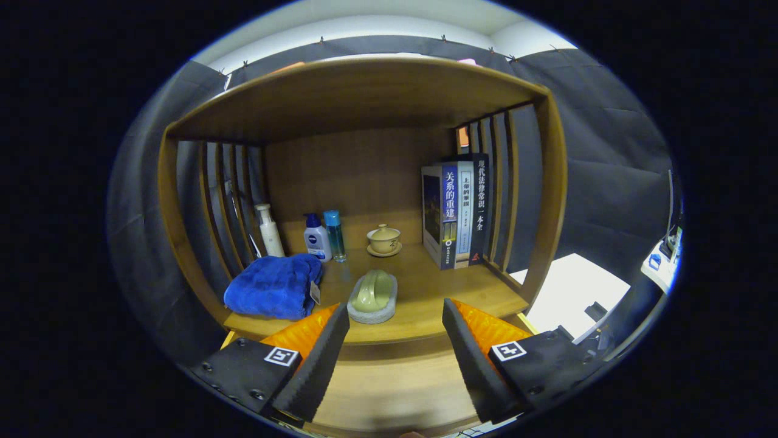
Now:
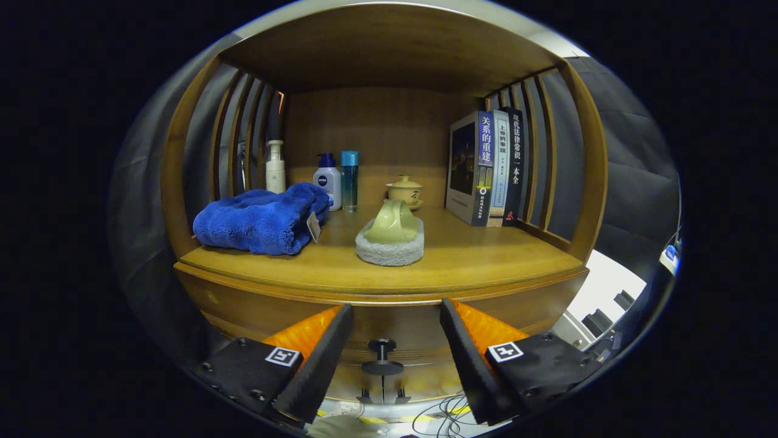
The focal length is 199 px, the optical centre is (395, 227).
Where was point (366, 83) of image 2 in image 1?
[334, 130]
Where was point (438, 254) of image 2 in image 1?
[406, 309]
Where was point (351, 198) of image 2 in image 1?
[339, 249]
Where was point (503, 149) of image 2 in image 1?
[466, 202]
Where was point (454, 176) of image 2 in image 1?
[427, 220]
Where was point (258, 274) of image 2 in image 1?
hidden
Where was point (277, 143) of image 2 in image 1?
[265, 208]
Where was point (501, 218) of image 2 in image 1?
[467, 260]
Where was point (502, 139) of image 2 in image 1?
[465, 193]
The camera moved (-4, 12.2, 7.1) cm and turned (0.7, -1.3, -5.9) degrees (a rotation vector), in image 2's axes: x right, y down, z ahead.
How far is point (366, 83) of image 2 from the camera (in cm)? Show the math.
Match in image 1: (334, 130)
Lens distortion: too large to triangulate
Depth by eye: about 36.8 cm
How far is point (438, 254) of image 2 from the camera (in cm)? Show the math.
Match in image 1: (406, 309)
Lens distortion: too large to triangulate
Depth by eye: about 22.4 cm
